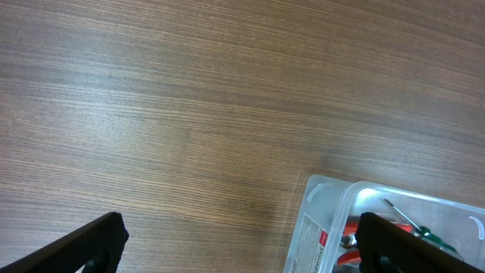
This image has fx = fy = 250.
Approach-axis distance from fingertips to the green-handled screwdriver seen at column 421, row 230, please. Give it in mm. 162 mm
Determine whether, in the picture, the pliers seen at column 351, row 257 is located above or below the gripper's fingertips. below
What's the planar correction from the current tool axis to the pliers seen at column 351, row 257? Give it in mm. right: 130 mm; down: 185 mm
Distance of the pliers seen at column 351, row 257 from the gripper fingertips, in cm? 26.0 cm
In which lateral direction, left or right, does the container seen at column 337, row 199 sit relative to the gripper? right
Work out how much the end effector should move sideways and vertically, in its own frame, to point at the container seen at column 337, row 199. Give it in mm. right: 81 mm; down: 67 mm
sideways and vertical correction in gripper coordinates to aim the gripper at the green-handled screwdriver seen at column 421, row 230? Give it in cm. right: 23.4 cm; down: 17.7 cm
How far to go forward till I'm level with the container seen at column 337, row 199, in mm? 93 mm
